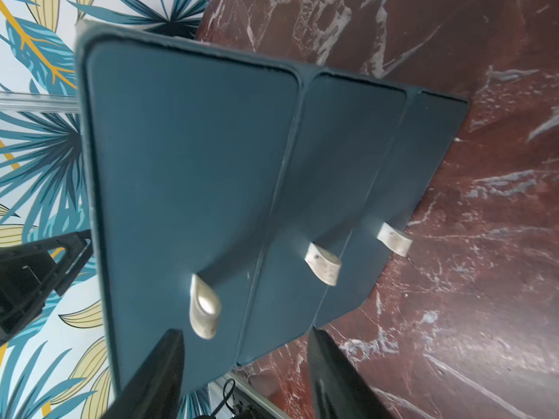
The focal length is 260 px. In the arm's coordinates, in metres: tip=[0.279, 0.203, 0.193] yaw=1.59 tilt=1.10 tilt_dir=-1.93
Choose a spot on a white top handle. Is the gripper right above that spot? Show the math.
White top handle: at (204, 311)
Going straight down, the gripper lands at: (468, 258)
Gap right in the image ≈ -0.020 m
Gap up in the image ≈ 0.003 m
Image right, in the arm's axes = (cos(yaw), sin(yaw)) = (cos(1.59), sin(1.59)) = (-0.019, 1.000)
Image up, in the arm's axes = (-sin(yaw), cos(yaw)) = (-1.000, -0.019)
Move = gap right × image right + gap up × image up = -0.020 × (-0.019, 1.000) + 0.003 × (-1.000, -0.019) = (-0.003, -0.020) m
New position = tip + move = (0.279, 0.203) + (-0.003, -0.020) = (0.276, 0.183) m
Length of the move = √((-0.003)² + (-0.020)²) = 0.02022 m
Lined up (within 0.02 m)? 0.02022 ≥ 0.02, so no
